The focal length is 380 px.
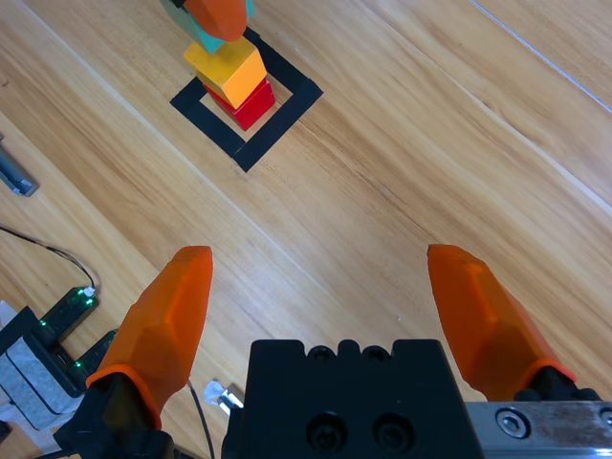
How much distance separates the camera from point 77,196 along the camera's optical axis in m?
0.348

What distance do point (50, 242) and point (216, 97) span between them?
8.14 inches

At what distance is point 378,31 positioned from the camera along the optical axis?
34.3 centimetres

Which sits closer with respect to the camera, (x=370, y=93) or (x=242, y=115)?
(x=242, y=115)

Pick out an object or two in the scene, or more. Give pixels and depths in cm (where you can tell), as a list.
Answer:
- yellow cube [227, 67]: 26.5 cm
- green cube [192, 32]
- red cube [251, 106]: 31.5 cm
- tape square [288, 109]: 34.3 cm

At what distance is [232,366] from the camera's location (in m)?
0.326

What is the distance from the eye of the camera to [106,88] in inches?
14.01

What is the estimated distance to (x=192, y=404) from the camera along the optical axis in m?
0.326

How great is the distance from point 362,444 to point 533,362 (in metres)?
0.054

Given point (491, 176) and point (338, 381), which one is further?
point (491, 176)

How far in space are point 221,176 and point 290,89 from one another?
0.102m

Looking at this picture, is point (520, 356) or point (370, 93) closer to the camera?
point (520, 356)

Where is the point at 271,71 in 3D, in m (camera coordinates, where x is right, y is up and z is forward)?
(-0.032, 0.154, 0.347)

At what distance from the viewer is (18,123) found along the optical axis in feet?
1.176

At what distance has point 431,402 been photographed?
7.1cm

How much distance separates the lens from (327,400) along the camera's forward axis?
0.072m

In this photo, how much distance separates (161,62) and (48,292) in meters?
0.239

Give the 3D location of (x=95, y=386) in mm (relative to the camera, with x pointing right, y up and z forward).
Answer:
(-47, -33, 83)
